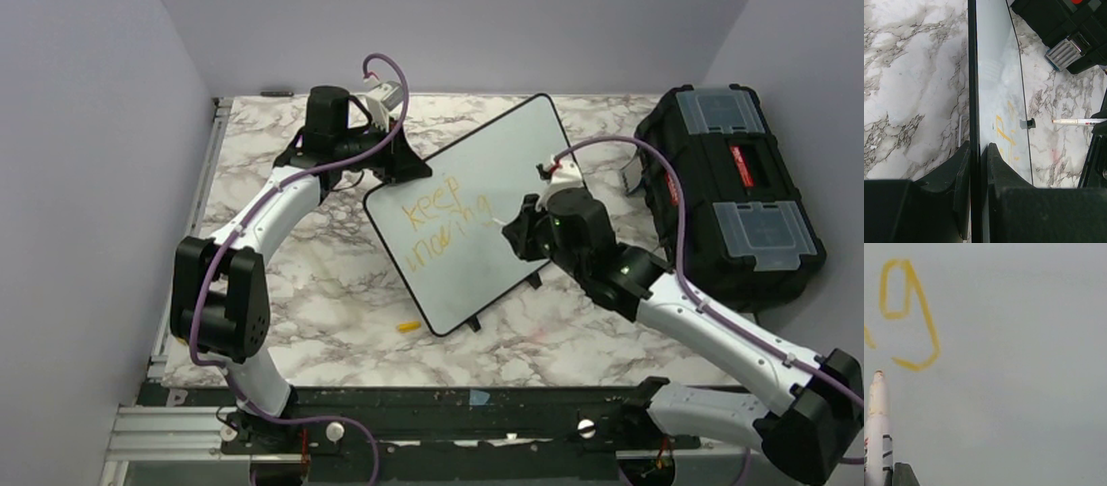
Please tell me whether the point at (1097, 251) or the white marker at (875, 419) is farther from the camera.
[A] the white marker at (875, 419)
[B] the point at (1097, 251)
B
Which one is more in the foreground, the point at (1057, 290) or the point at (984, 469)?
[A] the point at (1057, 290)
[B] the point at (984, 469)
A
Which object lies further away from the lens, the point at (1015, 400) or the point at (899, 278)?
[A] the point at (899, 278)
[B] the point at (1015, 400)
B
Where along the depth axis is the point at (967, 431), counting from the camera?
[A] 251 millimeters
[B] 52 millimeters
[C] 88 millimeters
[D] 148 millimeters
A
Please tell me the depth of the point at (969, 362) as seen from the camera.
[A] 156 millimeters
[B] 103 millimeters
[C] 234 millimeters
C
